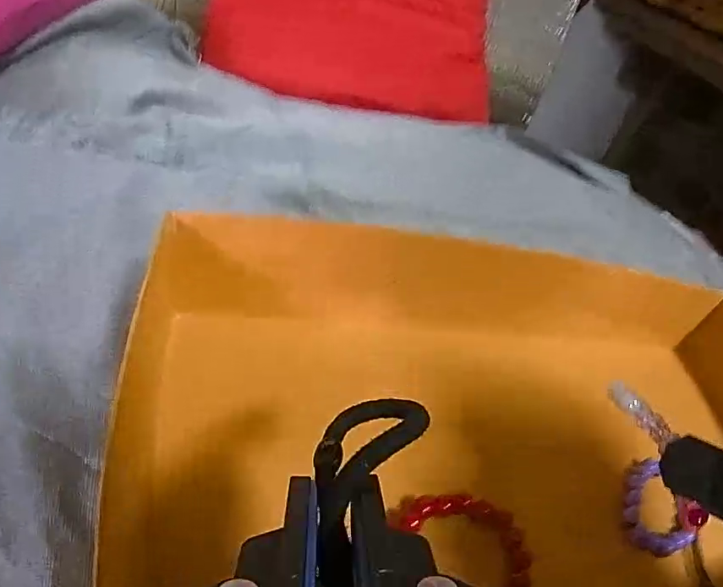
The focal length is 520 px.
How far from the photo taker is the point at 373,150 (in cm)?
46.0

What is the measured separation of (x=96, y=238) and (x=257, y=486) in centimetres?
18.6

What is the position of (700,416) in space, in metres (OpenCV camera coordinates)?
(0.228, 0.073, 0.285)

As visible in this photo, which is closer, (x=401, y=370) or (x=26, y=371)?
(x=26, y=371)

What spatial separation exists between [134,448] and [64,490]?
0.048 m

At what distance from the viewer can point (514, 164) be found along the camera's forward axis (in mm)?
539

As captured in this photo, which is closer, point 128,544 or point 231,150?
point 128,544

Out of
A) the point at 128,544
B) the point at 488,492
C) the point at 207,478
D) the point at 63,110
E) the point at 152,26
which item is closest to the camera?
the point at 128,544

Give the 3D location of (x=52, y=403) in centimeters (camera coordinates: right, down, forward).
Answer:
(-13.5, 4.5, 19.3)

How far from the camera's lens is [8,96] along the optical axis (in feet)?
1.070

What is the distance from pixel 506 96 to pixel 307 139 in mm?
596

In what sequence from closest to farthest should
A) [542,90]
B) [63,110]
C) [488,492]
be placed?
[488,492]
[63,110]
[542,90]

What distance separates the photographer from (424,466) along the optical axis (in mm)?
213

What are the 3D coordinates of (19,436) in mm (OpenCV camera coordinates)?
(-143, 56, 177)

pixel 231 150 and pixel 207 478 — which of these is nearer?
pixel 207 478

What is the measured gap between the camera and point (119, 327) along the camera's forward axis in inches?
9.25

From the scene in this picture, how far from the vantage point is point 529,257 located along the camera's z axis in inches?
10.05

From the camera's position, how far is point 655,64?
0.847 m

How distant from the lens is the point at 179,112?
397mm

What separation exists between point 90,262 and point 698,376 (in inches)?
15.95

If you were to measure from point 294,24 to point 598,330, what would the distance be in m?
0.516

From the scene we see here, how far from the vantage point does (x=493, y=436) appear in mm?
233

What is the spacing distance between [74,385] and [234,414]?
0.246 feet
